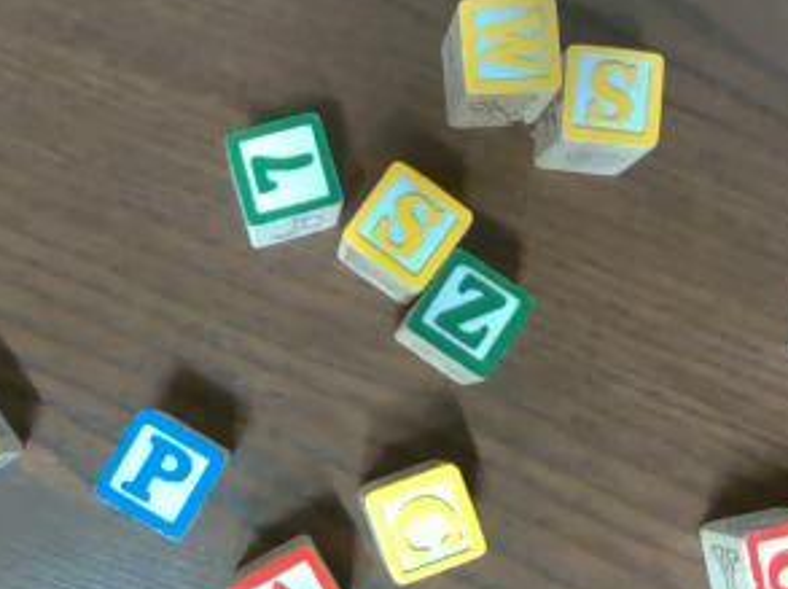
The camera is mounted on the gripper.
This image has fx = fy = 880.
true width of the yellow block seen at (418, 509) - 0.03 m
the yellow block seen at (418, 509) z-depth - 0.26 m
